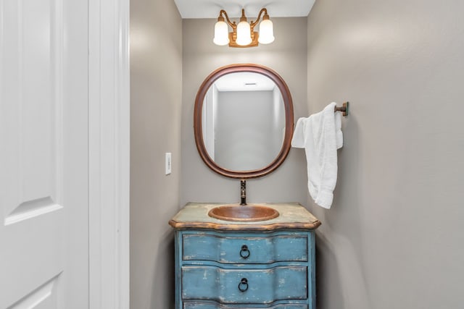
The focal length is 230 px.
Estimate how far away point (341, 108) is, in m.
1.071
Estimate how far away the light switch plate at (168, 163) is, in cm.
136.5
